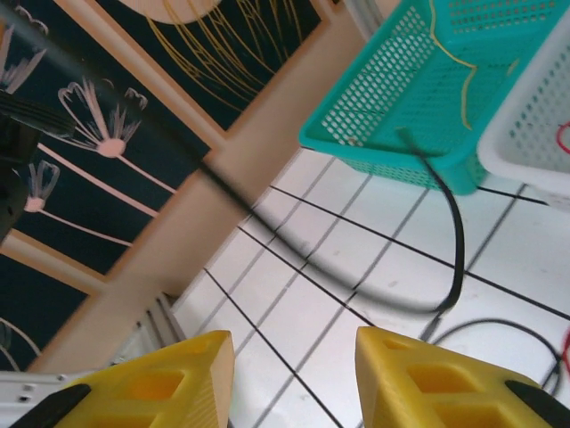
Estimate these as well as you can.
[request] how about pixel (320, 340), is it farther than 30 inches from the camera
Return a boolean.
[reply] false
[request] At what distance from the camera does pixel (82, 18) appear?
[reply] about 20.3 inches
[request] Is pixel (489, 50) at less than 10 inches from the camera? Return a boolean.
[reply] false
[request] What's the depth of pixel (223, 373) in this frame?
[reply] about 3.3 inches
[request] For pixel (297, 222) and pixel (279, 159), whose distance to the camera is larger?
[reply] pixel (279, 159)
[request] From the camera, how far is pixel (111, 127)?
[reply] about 22.8 inches
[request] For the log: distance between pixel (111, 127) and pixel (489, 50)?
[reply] about 23.7 inches
